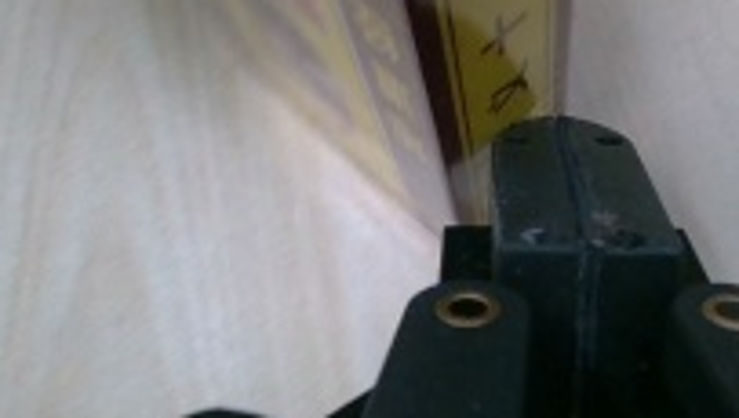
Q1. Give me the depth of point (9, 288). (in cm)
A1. 13.6

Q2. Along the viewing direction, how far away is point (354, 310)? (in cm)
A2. 12.4

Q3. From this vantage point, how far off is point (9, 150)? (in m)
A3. 0.147

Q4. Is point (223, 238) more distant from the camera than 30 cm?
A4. nope

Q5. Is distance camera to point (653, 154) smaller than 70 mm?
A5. nope

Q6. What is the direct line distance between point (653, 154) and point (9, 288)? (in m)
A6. 0.105

